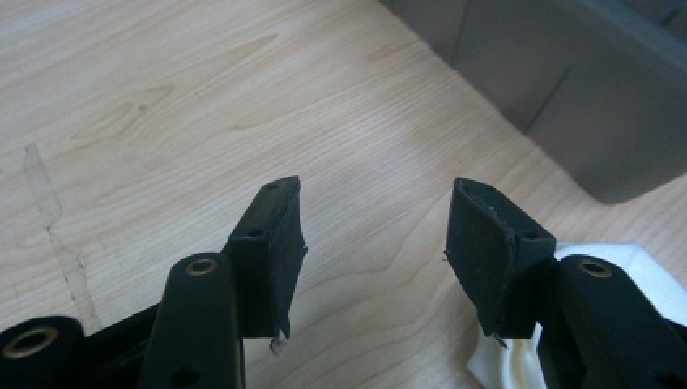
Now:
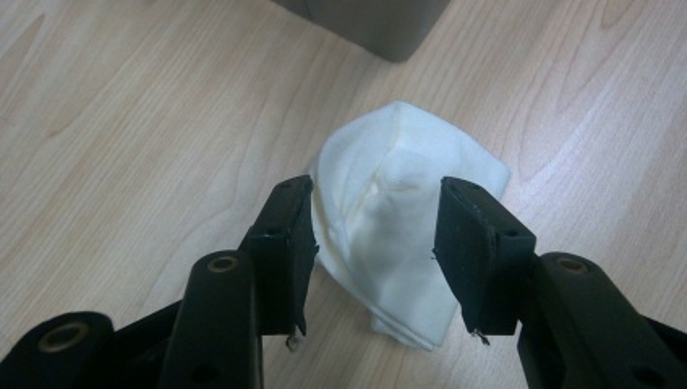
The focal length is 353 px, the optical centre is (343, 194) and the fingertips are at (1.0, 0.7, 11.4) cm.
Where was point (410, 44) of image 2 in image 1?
[619, 191]
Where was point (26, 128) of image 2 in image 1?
[216, 113]
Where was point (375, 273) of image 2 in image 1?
out of view
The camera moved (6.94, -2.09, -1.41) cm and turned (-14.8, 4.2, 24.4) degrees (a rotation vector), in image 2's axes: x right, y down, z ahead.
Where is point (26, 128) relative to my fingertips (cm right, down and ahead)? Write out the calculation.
Match in image 1: (216, 113)
Lens distortion: small
With the camera's turn undone = (216, 113) rotated by (14.8, -4.2, -24.4) degrees = (130, 83)
Shift in x = 130 - 26 = 104 px
Pixels from centre = 130 - 343 = -213 px
Depth = (focal length * move right - pixels from centre * move ahead) / shift = (353 * 6.94 - (-213) * (-1.41)) / 104 = (2449.82 - 300.33) / 104 = 2149.49 / 104 = 20.7 cm
Right of the camera: about -18.8 cm
Down from the camera: about -3.9 cm
Offset = (right, down, depth) - fingertips = (-18.8, -3.9, 20.7) - (1.0, 0.7, 11.4) = (-19.8, -4.6, 9.3) cm
Between the fingers? no
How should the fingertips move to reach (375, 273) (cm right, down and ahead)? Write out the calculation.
Match in image 1: out of view, so can't triangulate
Depth: about 14.5 cm
Right of the camera = (x - centre x) * depth / focal length = (375 - 343) * 14.5 / 353 = 1.3 cm
Down from the camera = (y - centre y) * depth / focal length = (273 - 194) * 14.5 / 353 = 3.2 cm
Offset = (right, down, depth) - fingertips = (1.3, 3.2, 14.5) - (1.0, 0.7, 11.4) = (0.3, 2.5, 3.1) cm
Between the fingers? no
